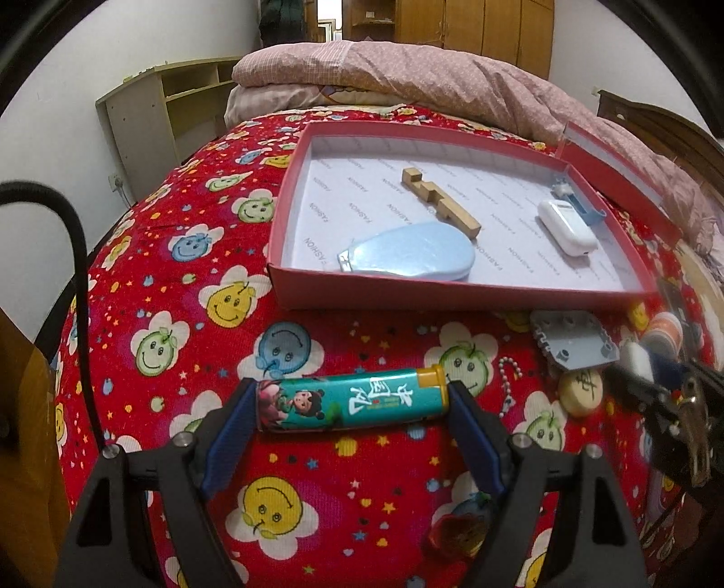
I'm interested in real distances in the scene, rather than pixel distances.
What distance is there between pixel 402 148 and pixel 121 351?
266 millimetres

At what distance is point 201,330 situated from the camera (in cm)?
13.0

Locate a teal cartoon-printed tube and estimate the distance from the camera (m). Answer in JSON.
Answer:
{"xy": [349, 400], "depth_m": 0.106}

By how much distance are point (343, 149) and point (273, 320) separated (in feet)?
0.566

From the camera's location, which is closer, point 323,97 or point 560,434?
point 560,434

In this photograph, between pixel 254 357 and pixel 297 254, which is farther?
pixel 297 254

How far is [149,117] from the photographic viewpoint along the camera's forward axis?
0.726 m

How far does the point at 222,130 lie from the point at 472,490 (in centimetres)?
230.8

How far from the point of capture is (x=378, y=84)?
502 millimetres

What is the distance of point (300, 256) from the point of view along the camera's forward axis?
6.06 inches

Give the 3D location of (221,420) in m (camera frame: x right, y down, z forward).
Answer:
(-0.044, 0.038, 0.082)

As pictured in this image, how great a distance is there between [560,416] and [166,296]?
0.760 feet

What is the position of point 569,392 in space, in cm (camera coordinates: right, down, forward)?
(11.3, 4.3, 10.6)

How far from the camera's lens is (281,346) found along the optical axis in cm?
12.8

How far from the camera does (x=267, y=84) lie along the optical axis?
1.774 ft

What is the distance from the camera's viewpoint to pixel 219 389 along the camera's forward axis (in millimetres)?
116

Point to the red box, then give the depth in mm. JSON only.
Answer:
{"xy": [453, 294], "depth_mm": 117}

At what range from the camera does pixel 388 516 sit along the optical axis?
3.51 inches

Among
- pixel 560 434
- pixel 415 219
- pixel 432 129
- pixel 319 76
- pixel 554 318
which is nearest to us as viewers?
pixel 560 434
